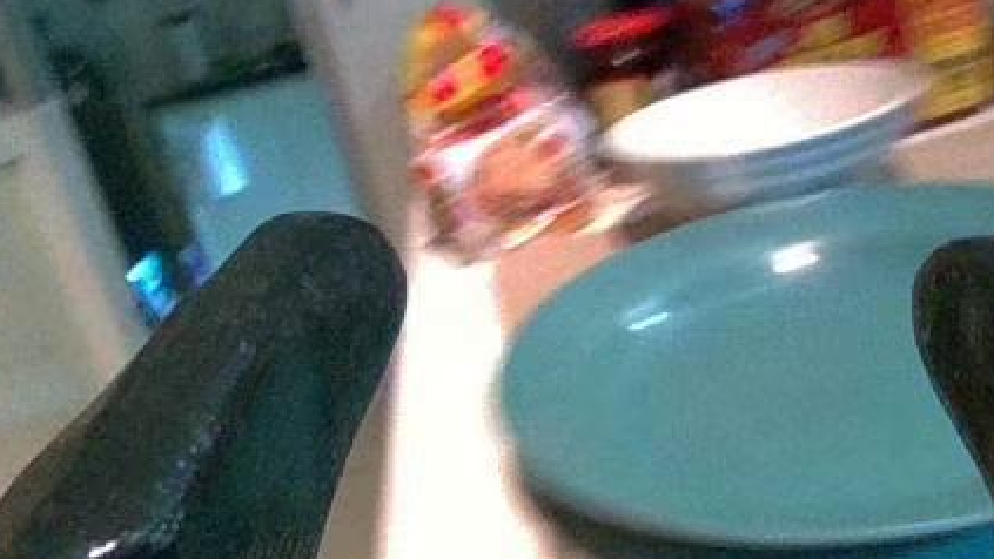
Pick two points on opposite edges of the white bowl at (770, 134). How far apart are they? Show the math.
Actual size ≈ 13.6 cm
Edge pixels: (617, 164), (915, 107)
Size in the image = √((915 − 617)² + (164 − 107)²) = 303 px
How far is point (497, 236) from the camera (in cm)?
54.2
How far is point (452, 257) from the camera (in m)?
0.56
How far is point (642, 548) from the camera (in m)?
0.27
